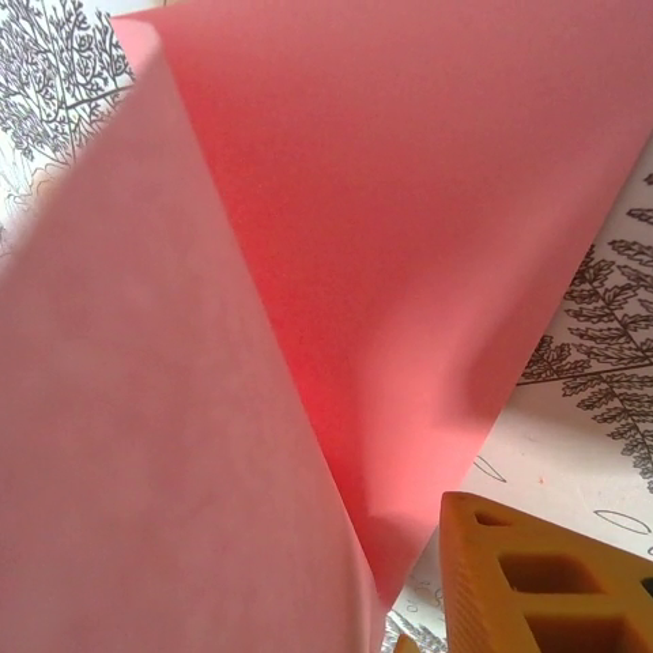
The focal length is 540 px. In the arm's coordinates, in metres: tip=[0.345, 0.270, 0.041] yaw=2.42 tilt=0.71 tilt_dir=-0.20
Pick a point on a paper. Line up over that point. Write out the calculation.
Paper: at (400, 230)
Going straight down, the gripper lands at: (456, 434)
Gap right in the picture ≈ -0.014 m
Gap up in the picture ≈ 0.042 m
Picture right, in the arm's axes = (cos(yaw), sin(yaw)) = (cos(2.42), sin(2.42)) = (-0.751, 0.661)
Picture up, in the arm's axes = (-sin(yaw), cos(yaw)) = (-0.661, -0.751)
Move = gap right * picture right + gap up * picture up = -0.014 * (-0.751, 0.661) + 0.042 * (-0.661, -0.751) = (-0.017, -0.041) m
Target = tip + move = (0.345, 0.270) + (-0.017, -0.041) = (0.328, 0.229) m
Distance to move = sqrt((-0.017)^2 + (-0.041)^2) = 0.044 m
Already lined up (within 0.02 m)? 0.044 >= 0.02, so no
